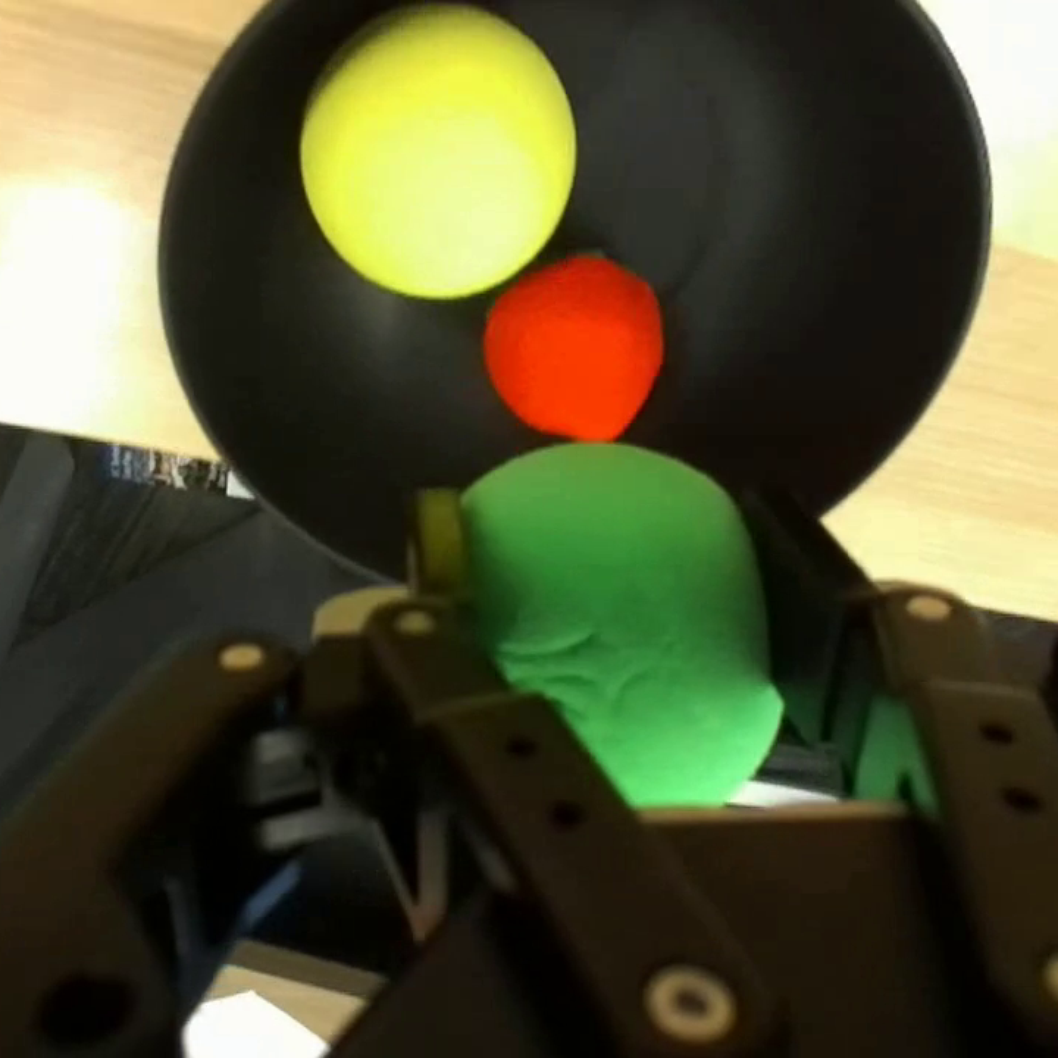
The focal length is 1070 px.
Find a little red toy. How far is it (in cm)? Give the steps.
Location: (575, 350)
Opposite edges: (484, 348), (663, 348)
Apparent size = 663 - 484 = 179 px
Actual size: about 4.5 cm
Distance = focal length * actual size / apparent size = 1070 * 4.5 / 179 = 26.9 cm
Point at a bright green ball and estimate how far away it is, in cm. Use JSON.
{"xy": [623, 648], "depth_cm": 14.9}
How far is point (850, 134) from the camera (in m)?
0.237
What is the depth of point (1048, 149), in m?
0.272
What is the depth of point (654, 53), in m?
0.254
